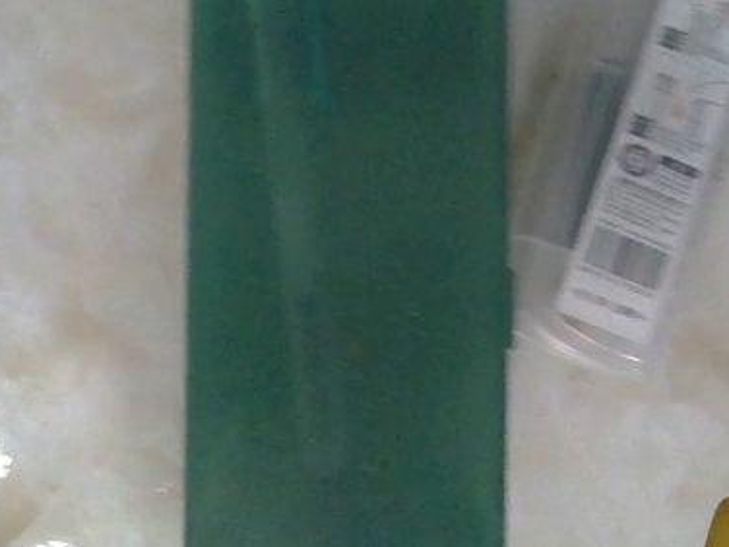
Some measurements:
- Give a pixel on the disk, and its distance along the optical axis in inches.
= Not found.
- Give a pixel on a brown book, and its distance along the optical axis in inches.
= Not in this picture.
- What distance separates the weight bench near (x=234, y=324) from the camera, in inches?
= No weight bench visible.
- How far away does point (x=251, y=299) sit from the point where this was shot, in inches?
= 6.1
